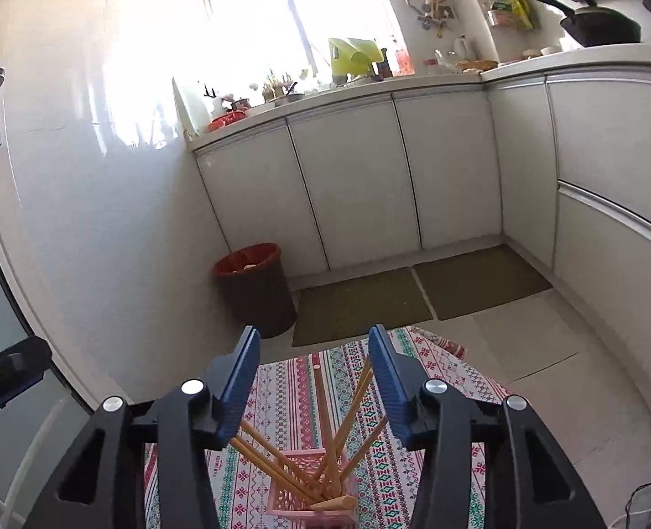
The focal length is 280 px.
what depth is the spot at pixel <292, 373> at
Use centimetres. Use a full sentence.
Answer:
The spot at pixel <292, 373> has a depth from the camera of 46.8 centimetres.
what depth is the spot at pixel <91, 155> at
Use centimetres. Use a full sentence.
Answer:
The spot at pixel <91, 155> has a depth from the camera of 47.0 centimetres.
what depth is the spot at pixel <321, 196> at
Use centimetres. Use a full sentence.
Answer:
The spot at pixel <321, 196> has a depth from the camera of 104.8 centimetres.
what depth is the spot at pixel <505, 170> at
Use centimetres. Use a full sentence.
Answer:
The spot at pixel <505, 170> has a depth from the camera of 90.9 centimetres.
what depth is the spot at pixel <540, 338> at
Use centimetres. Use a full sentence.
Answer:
The spot at pixel <540, 338> has a depth from the camera of 63.4 centimetres.
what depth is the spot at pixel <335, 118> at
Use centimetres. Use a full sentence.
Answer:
The spot at pixel <335, 118> has a depth from the camera of 91.3 centimetres.
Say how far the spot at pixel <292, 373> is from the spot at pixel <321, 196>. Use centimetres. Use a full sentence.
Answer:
The spot at pixel <292, 373> and the spot at pixel <321, 196> sit about 73.5 centimetres from each other.
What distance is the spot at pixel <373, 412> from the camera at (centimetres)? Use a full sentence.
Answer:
Looking through the camera, the spot at pixel <373, 412> is about 36.5 centimetres away.
